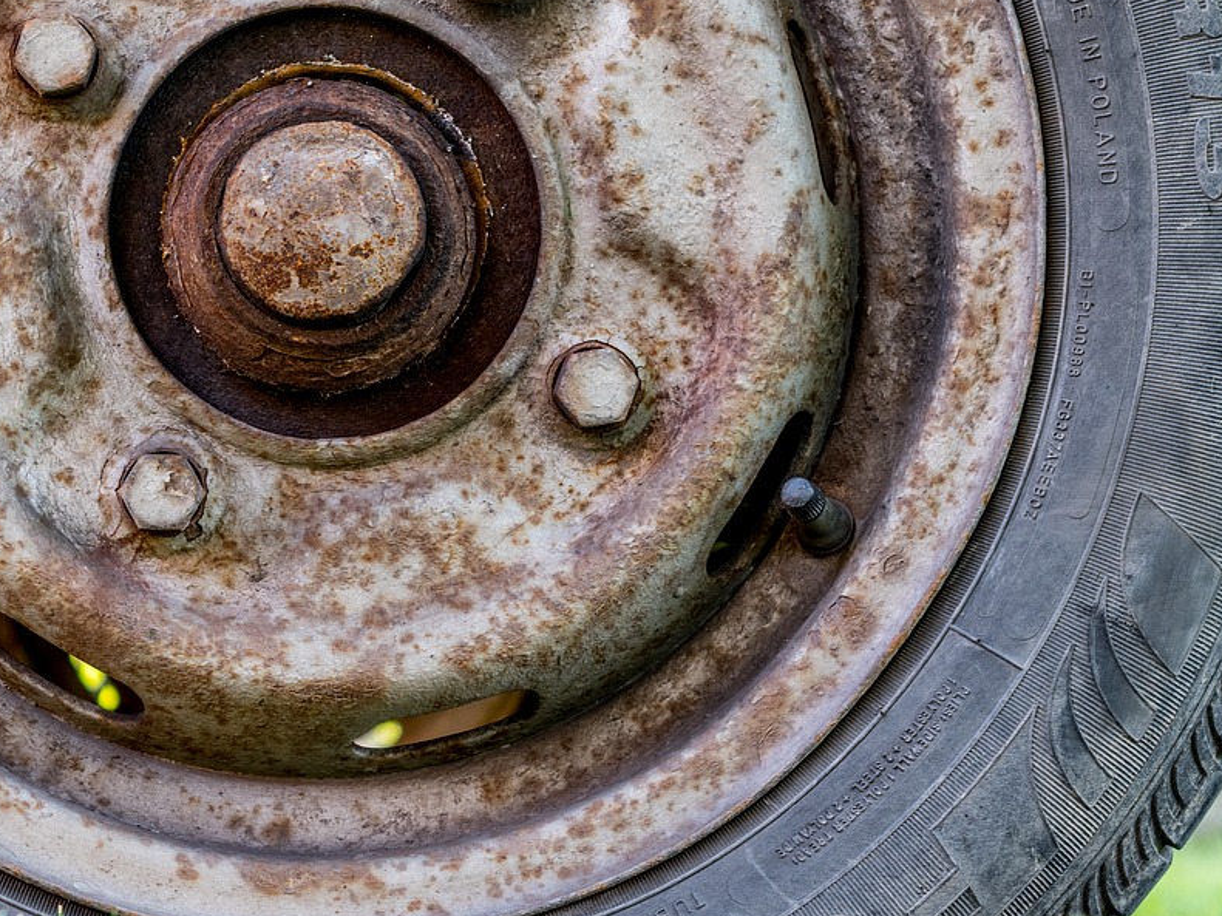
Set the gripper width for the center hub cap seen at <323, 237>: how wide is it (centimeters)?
6.8 centimetres
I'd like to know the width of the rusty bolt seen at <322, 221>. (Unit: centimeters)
4.1 centimetres
